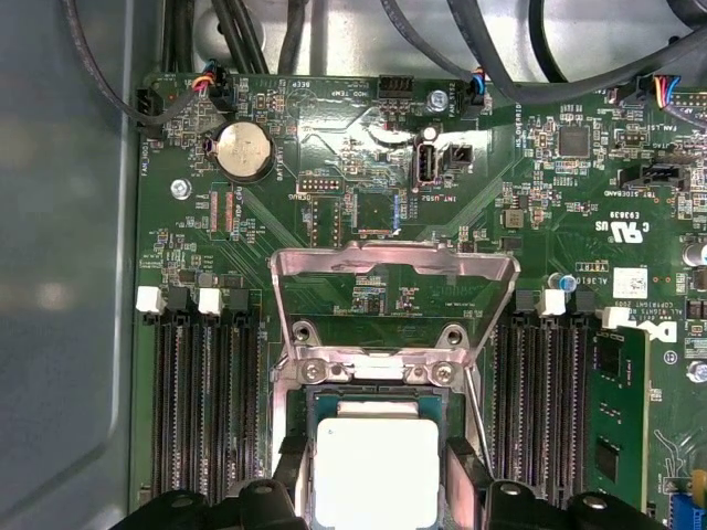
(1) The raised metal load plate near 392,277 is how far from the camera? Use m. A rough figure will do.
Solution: about 0.16 metres
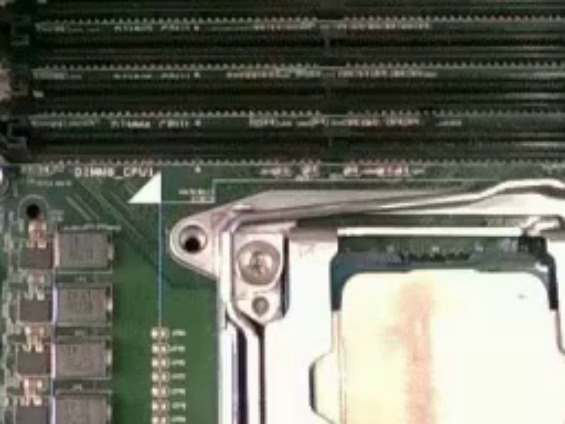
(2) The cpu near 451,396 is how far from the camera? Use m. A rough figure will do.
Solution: about 0.17 metres
